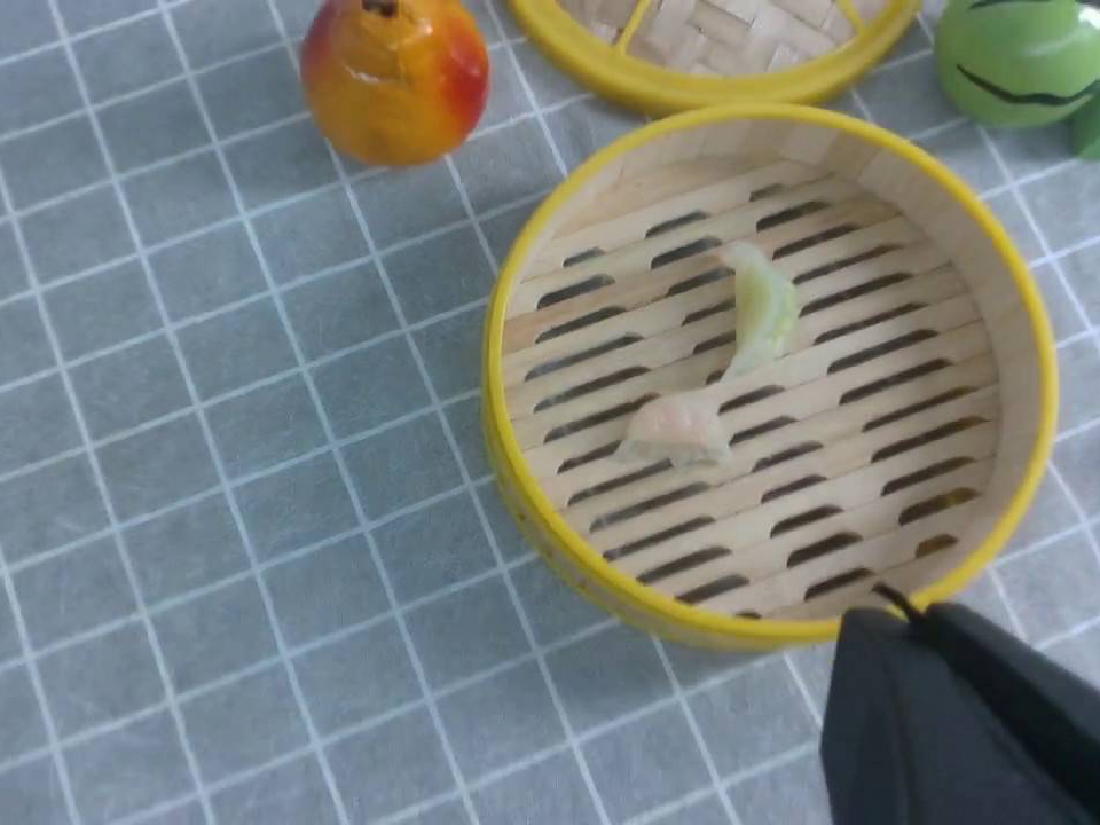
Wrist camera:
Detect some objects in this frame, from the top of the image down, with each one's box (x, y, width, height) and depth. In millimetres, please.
1. round bamboo steamer basket: [509, 0, 412, 115], 470 mm
2. red and yellow apple: [301, 0, 188, 166], 407 mm
3. round bamboo steamer basket: [482, 104, 576, 543], 422 mm

